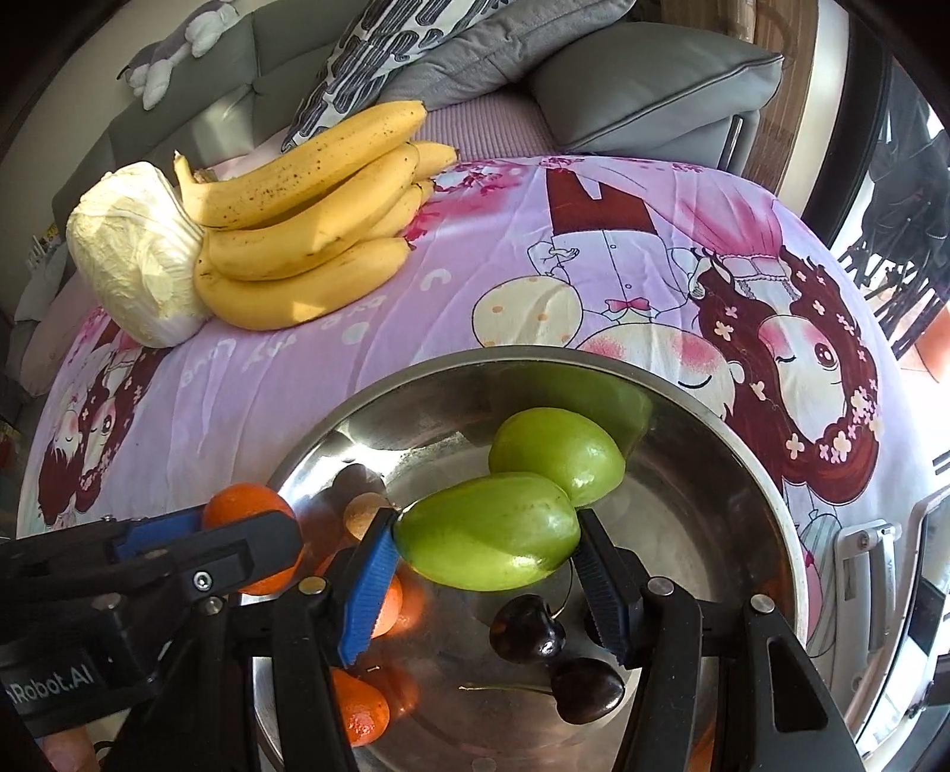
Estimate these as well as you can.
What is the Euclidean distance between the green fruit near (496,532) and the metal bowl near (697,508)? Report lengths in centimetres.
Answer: The segment joining the green fruit near (496,532) and the metal bowl near (697,508) has a length of 9.6cm.
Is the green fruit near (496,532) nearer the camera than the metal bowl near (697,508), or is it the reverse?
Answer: Checking the green fruit near (496,532) against the metal bowl near (697,508), the one with less depth is the green fruit.
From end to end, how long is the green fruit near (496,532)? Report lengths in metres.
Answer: End to end, the green fruit near (496,532) spans about 0.052m.
